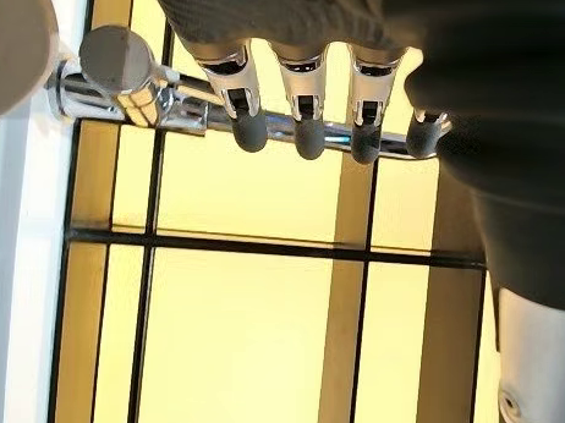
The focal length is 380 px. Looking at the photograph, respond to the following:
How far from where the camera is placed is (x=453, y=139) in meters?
0.07

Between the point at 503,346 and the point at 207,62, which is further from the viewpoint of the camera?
the point at 207,62

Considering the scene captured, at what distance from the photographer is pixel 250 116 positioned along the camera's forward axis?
164mm

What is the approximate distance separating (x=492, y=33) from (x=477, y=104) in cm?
1.0

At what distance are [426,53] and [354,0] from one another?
0.01 m

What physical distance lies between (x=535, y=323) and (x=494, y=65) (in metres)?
0.05

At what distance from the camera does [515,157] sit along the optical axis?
57 millimetres

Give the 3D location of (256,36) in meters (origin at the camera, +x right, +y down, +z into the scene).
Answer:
(-0.006, -0.042, 0.096)

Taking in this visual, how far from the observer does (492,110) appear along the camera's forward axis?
0.185 feet

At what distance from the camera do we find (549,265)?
0.06m

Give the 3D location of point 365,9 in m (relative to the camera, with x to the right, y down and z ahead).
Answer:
(0.014, -0.033, 0.064)

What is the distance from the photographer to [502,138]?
2.28 inches

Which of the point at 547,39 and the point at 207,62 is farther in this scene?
the point at 207,62

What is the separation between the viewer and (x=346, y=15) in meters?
0.08

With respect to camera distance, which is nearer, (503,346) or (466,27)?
(466,27)

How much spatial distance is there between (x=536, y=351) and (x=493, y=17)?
64mm

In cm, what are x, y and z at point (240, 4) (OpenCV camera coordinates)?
(-0.8, -4.2, 8.2)

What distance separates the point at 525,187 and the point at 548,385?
0.152 feet

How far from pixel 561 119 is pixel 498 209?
19mm

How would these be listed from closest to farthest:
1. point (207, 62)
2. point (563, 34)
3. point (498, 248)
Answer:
point (563, 34)
point (498, 248)
point (207, 62)

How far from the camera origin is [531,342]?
7.1cm

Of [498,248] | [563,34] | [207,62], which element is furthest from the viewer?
[207,62]

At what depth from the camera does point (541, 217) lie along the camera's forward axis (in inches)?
2.30
